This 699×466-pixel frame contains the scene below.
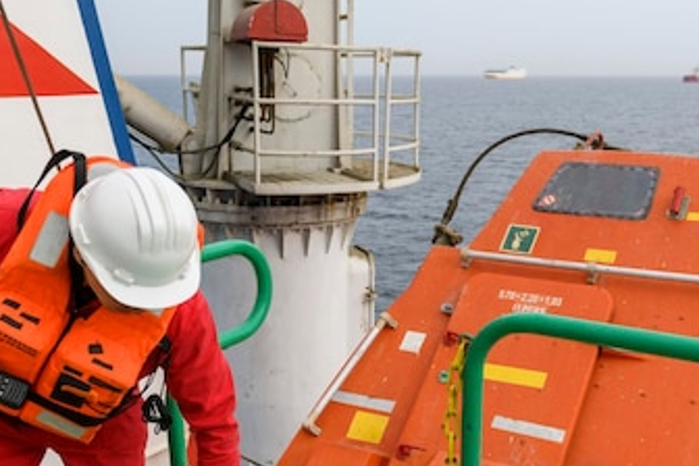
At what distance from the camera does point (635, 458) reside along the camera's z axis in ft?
13.6

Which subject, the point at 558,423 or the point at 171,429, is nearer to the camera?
the point at 171,429

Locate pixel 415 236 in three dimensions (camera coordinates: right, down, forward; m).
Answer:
(1.72, 0.09, 22.46)

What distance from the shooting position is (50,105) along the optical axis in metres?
3.67

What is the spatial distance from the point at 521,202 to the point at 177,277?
13.3 feet

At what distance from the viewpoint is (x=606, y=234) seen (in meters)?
5.34

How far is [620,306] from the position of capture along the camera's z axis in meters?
4.84

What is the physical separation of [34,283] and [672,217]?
13.9ft

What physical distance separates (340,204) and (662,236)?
132 inches

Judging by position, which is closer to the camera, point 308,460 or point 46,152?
point 46,152

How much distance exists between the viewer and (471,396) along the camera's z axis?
68.6 inches

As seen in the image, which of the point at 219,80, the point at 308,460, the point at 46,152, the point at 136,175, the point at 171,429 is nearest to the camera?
the point at 136,175

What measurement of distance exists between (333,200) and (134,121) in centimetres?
200

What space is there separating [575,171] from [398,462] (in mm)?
2536

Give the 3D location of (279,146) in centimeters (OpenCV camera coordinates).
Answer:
(-61, -76, 787)

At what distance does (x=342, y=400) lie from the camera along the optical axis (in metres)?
4.96

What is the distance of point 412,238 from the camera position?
2220 cm

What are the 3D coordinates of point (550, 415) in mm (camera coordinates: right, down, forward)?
(1030, 934, 4320)

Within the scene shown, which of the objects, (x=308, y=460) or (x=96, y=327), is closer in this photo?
(x=96, y=327)

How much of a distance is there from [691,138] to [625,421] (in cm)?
4637

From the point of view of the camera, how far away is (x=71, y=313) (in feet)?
6.91

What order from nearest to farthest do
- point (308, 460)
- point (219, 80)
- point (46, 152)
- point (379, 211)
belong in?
point (46, 152), point (308, 460), point (219, 80), point (379, 211)

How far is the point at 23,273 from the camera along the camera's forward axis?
2062 mm
